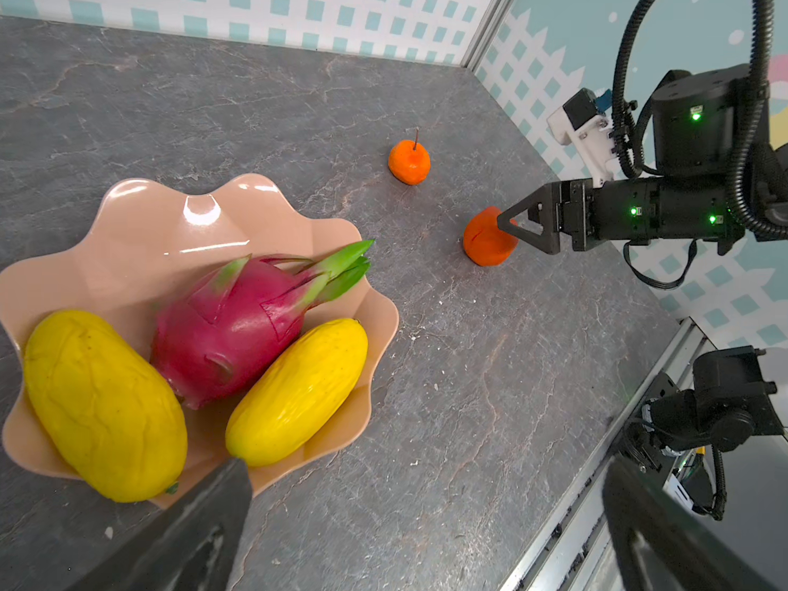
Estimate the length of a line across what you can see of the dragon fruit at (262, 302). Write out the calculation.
Actual size ~ 6.8 cm
Opposite edges: (229, 262), (293, 340)
Size in the image = sqrt((293 - 229)**2 + (340 - 262)**2) = 101 px
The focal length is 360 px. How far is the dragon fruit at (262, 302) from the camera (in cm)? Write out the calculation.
Depth = focal length * actual size / size in the image = 360 * 6.8 / 101 = 24.2 cm
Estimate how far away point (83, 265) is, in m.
0.252
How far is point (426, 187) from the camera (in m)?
0.550
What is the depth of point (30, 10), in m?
0.417
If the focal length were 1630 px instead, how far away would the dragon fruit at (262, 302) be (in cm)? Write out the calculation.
Depth = focal length * actual size / size in the image = 1630 * 6.8 / 101 = 109.7 cm
